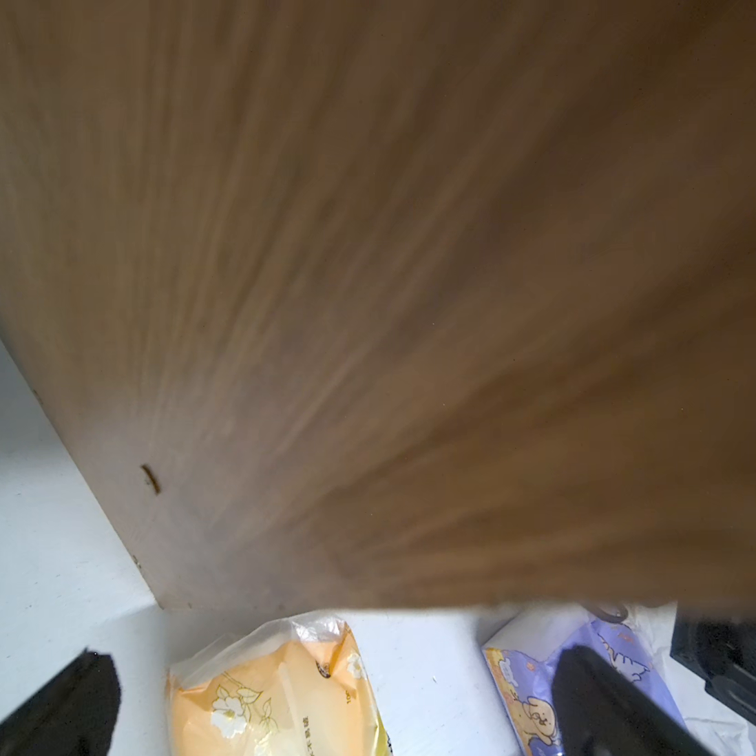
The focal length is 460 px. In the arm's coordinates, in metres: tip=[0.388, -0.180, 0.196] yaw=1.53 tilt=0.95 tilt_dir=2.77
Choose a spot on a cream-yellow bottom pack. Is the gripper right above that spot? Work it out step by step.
Cream-yellow bottom pack: pixel (280, 738)
Where the gripper would land: (195, 640)
Error right in the image ≈ 0.037 m
Error up in the image ≈ -0.039 m
Image right, in the arm's axes = (cos(yaw), sin(yaw)) = (cos(1.53), sin(1.53)) = (0.041, 0.999)
Image up, in the arm's axes = (-sin(yaw), cos(yaw)) = (-0.999, 0.041)
Move = error right * image right + error up * image up = 0.037 * (0.041, 0.999) + (-0.039) * (-0.999, 0.041) = (0.040, 0.035) m
New position = tip + move = (0.388, -0.180) + (0.040, 0.035) = (0.428, -0.145) m
Distance to move = sqrt(0.040^2 + 0.035^2) = 0.053 m
Lined up (within 0.02 m)? 0.053 >= 0.02, so no
